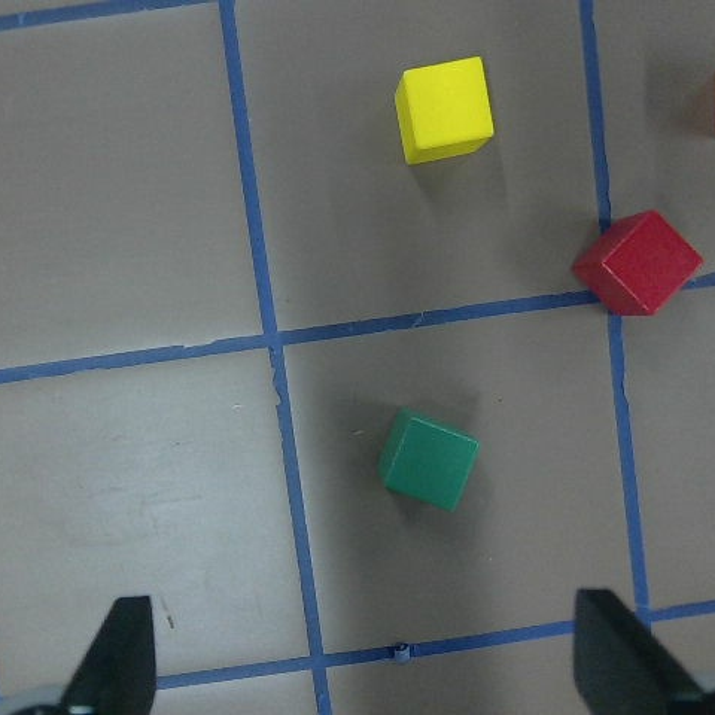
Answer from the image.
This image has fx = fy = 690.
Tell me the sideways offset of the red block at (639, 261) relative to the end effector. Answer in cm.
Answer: right by 19.7
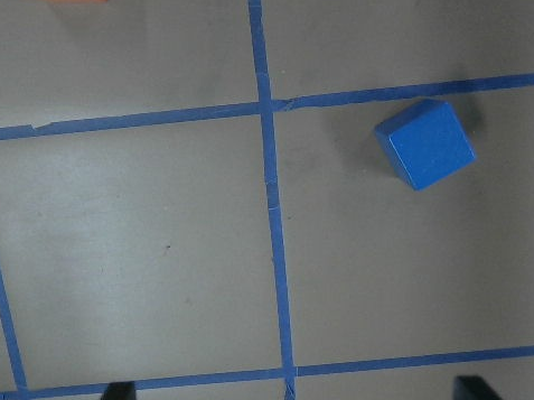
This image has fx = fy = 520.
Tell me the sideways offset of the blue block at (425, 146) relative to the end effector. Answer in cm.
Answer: right by 11.1
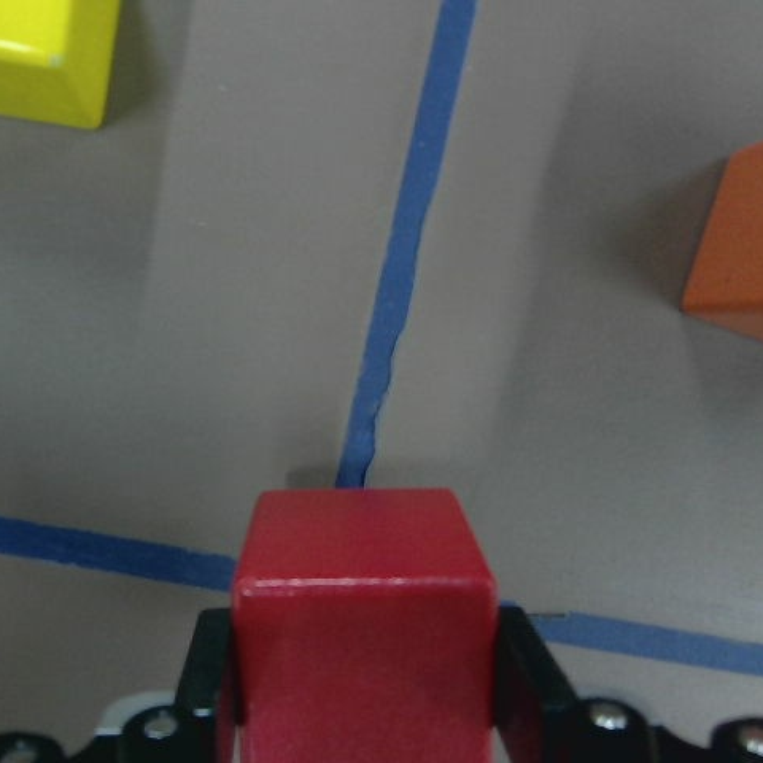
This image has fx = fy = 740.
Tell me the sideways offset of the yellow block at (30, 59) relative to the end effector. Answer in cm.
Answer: left by 6.6
